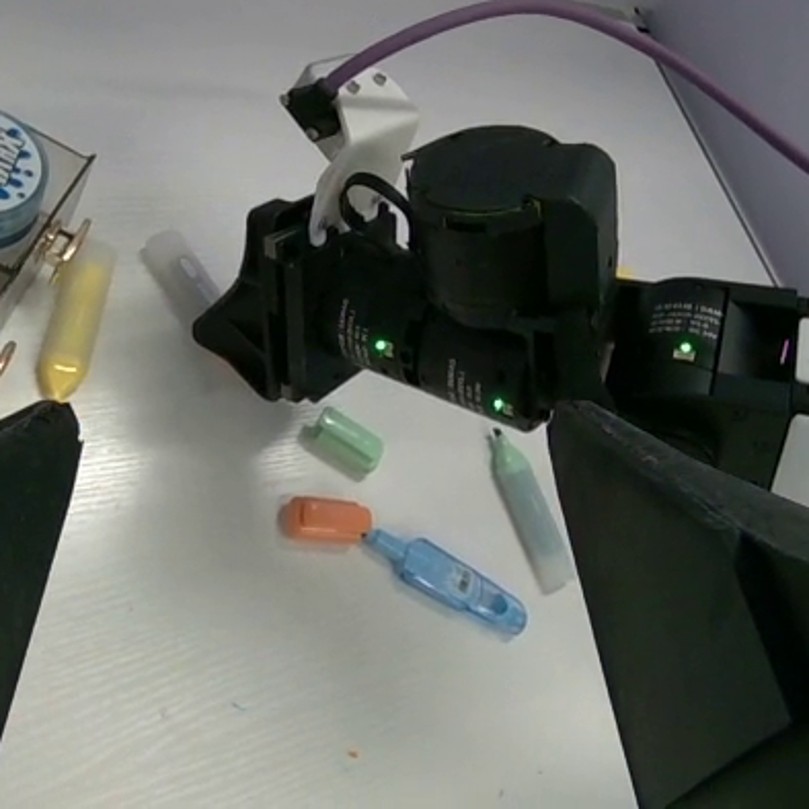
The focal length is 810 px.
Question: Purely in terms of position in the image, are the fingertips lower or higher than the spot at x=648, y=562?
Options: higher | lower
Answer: higher

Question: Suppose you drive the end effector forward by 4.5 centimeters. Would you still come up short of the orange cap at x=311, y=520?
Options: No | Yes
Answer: Yes

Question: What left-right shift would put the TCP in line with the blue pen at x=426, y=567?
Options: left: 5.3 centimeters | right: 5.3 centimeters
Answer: right: 5.3 centimeters

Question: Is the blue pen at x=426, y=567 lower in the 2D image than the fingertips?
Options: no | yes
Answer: yes

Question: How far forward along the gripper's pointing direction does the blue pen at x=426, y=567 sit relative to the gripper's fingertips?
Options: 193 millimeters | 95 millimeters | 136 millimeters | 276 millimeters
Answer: 95 millimeters

